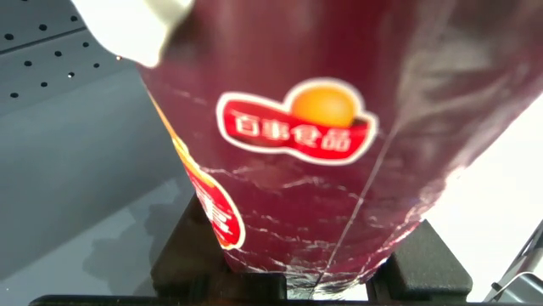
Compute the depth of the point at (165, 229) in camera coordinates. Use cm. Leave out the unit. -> 23.2
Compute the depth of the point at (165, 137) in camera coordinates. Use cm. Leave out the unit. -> 27.7
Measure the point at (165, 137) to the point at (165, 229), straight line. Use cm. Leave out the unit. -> 9.4
